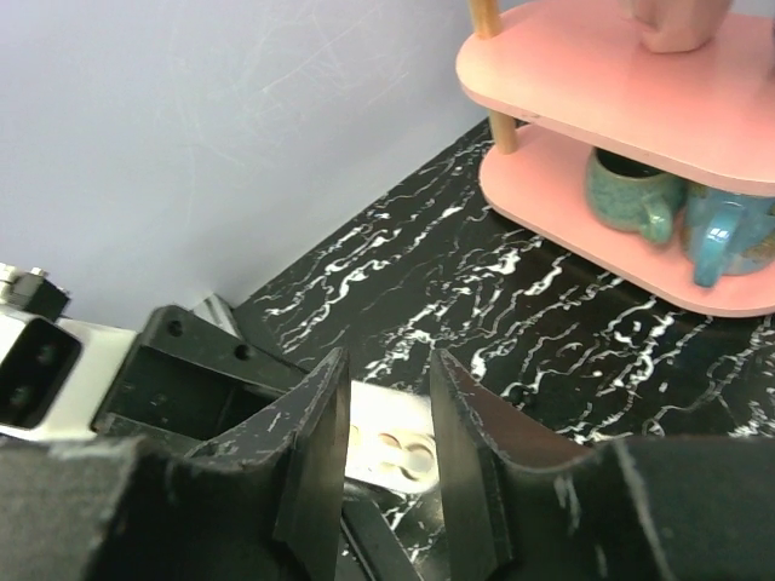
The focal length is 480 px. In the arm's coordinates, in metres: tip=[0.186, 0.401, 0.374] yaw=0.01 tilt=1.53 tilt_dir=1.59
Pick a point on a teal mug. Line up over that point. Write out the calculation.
Teal mug: pixel (633, 196)
Where the gripper would land: (424, 408)
Offset right in the image ≈ 0.166 m
Offset up in the image ≈ 0.281 m
Image right, in the arm's axes = (cos(yaw), sin(yaw)) = (cos(0.01), sin(0.01)) = (1.000, 0.010)
Image up, in the arm's axes = (-sin(yaw), cos(yaw)) = (-0.010, 1.000)
Move = offset right × image right + offset up × image up = 0.166 × (1.000, 0.010) + 0.281 × (-0.010, 1.000) = (0.163, 0.283) m
Target = tip + move = (0.186, 0.401) + (0.163, 0.283) = (0.349, 0.684) m
Distance to move = √(0.163² + 0.283²) = 0.327 m
Already lined up (within 0.02 m)? 0.327 ≥ 0.02, so no
